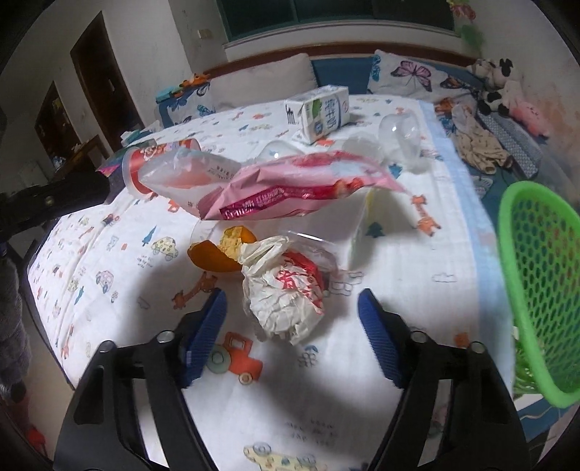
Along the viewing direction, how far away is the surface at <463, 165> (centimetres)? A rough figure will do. 21 centimetres
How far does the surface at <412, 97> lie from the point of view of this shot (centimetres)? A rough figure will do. 79 centimetres
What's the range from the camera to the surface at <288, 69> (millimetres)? 909 millimetres
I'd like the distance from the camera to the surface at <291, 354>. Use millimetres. 128 millimetres
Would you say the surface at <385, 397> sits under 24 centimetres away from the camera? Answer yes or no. yes
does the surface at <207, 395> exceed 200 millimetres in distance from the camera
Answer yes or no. no
